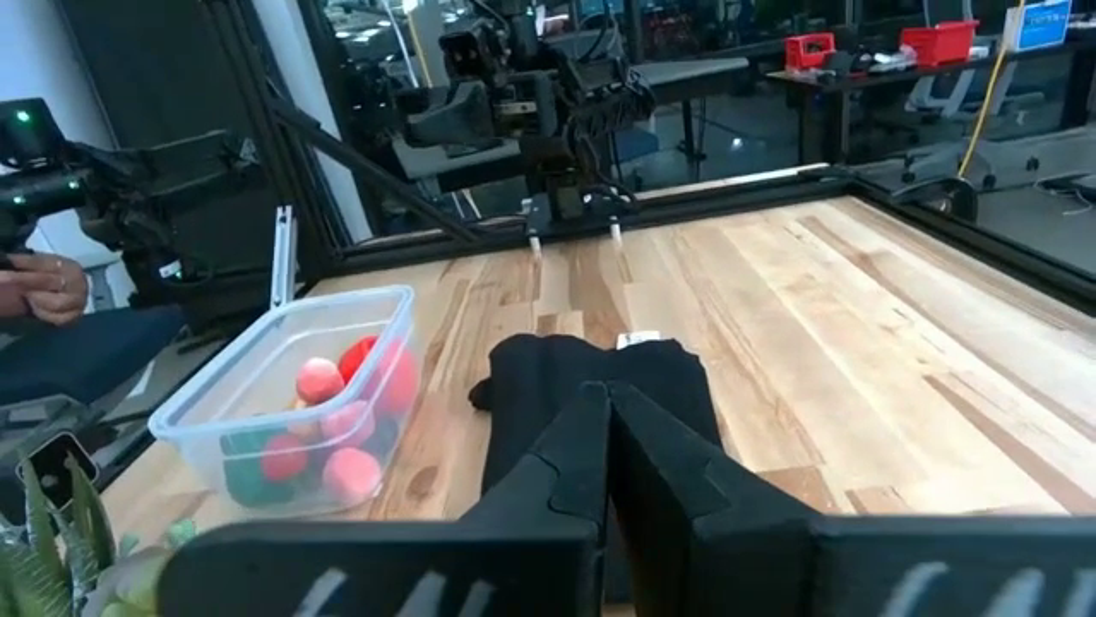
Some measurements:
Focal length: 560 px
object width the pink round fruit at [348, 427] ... 3.2 centimetres
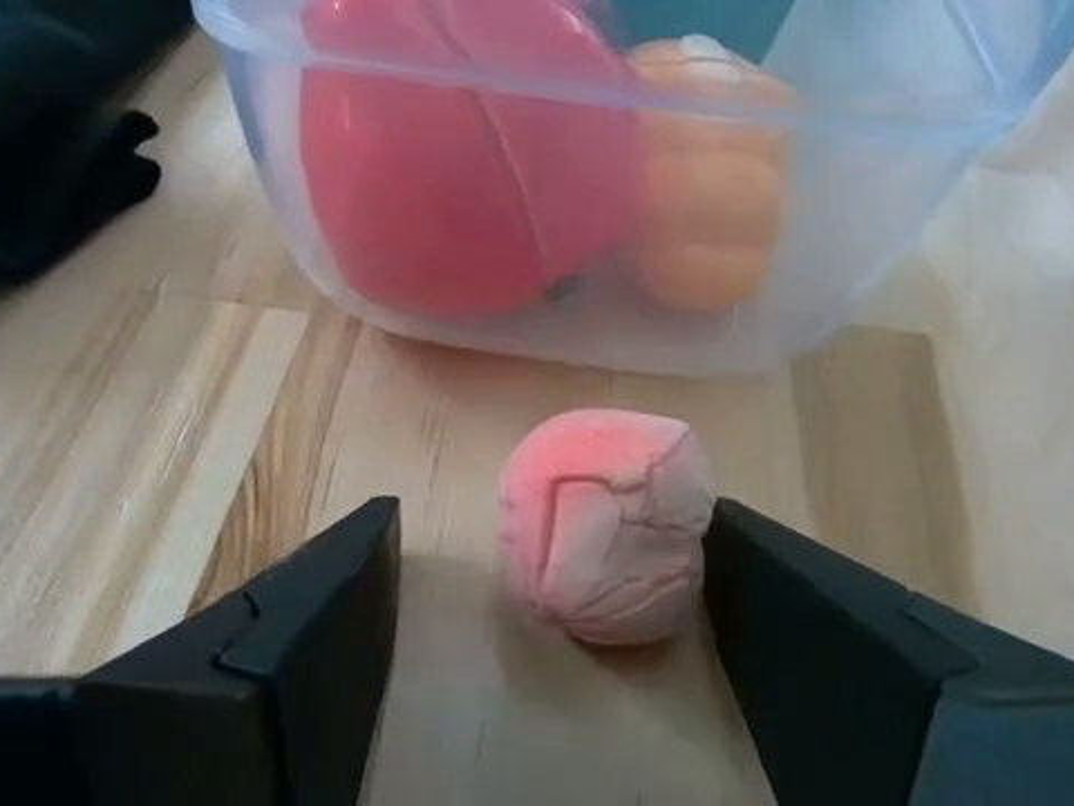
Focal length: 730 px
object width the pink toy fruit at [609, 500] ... 2.7 centimetres
